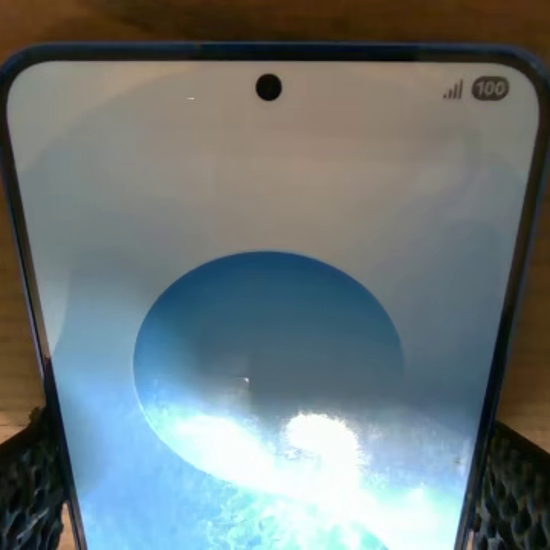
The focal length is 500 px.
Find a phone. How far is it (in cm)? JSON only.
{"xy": [275, 193], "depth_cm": 6.8}
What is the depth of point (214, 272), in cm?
7.3
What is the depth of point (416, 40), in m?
0.069
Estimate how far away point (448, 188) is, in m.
0.068
